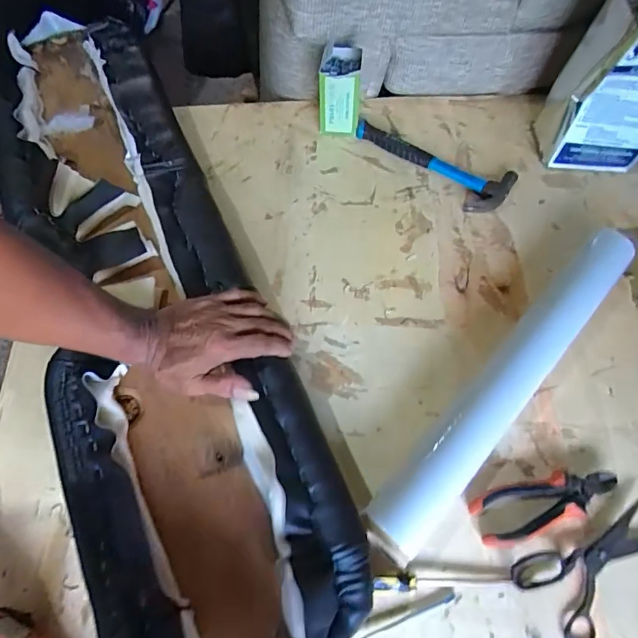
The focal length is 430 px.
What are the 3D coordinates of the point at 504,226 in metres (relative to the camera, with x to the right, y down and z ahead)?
(0.277, -0.139, 0.640)

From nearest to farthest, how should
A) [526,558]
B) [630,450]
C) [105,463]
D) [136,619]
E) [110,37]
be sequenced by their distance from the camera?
[136,619], [105,463], [526,558], [630,450], [110,37]

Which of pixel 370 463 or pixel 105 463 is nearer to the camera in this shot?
pixel 105 463

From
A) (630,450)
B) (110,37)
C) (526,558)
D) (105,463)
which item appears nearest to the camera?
(105,463)

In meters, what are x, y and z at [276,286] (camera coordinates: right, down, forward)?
(-0.060, -0.047, 0.611)

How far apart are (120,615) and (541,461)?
472mm

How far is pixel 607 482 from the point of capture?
488 millimetres

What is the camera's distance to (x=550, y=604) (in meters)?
0.450

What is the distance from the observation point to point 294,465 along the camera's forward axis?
42.7 centimetres

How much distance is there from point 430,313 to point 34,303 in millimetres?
455

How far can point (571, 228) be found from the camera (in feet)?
2.128

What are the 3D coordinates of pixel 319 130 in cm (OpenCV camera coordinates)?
(0.1, -32.2, 72.9)

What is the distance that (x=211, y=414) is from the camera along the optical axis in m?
0.443

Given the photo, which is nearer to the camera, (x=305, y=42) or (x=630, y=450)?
(x=630, y=450)

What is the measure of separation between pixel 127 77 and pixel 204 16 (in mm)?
614

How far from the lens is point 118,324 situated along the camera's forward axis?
0.387 meters

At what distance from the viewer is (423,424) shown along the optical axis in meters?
0.524

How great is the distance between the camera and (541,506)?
48.4cm

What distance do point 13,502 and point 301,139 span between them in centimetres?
64.4

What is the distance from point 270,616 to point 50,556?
0.268 meters

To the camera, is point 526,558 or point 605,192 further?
point 605,192

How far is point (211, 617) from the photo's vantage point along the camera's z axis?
363 millimetres

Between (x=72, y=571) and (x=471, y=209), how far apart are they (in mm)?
695
